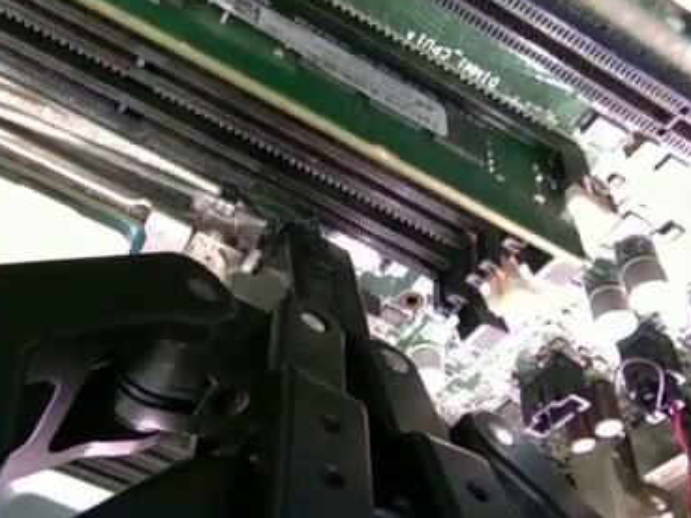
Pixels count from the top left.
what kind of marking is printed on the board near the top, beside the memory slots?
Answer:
there's small white lettering printed there that includes the word dimm.
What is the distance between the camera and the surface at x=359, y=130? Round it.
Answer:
11 centimeters
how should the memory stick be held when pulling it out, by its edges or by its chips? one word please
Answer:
edges
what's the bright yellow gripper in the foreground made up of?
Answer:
the gripper in the foreground is actually black, not yellow, and it's made up of jointed links.
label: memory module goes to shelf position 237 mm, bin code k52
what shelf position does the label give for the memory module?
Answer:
the label gives a shelf position of 237 mm.
